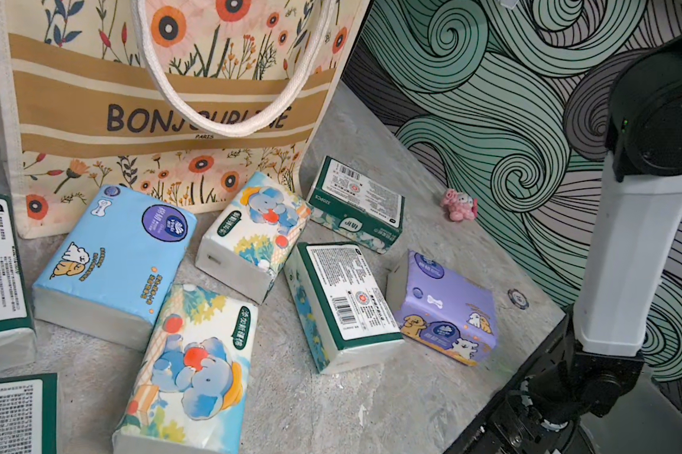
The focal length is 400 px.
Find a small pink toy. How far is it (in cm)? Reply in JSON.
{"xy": [460, 204], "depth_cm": 73.7}
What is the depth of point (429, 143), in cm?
89.1
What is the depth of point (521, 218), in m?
0.802
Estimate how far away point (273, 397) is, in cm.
40.9
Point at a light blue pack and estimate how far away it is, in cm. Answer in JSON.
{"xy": [101, 287], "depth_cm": 34.1}
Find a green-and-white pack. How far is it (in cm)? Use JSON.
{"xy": [357, 206], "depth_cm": 55.9}
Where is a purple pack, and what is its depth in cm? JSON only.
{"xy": [444, 310], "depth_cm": 49.6}
